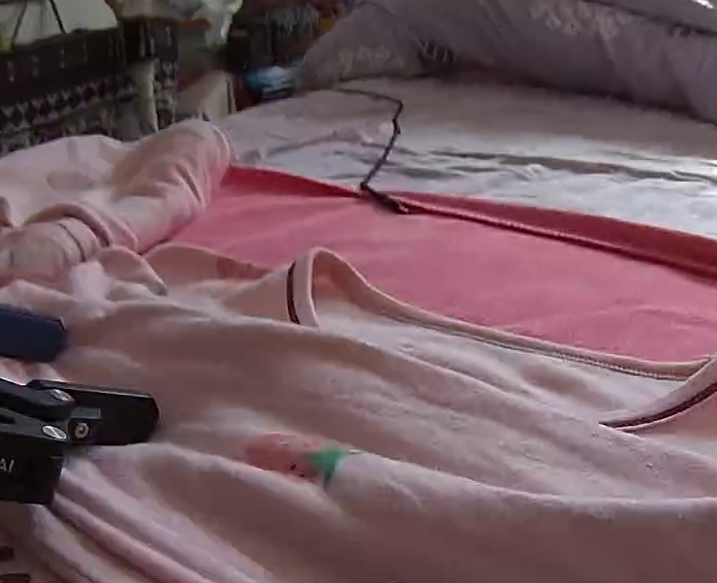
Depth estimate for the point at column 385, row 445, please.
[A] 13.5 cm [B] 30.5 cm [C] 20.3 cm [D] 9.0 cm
C
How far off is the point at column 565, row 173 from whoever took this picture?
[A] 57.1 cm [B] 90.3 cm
A
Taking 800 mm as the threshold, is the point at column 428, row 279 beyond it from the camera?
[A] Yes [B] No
B
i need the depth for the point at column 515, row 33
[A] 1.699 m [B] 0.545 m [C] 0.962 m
C
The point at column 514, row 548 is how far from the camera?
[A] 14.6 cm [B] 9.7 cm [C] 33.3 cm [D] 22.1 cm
A
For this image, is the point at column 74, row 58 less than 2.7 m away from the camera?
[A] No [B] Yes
B
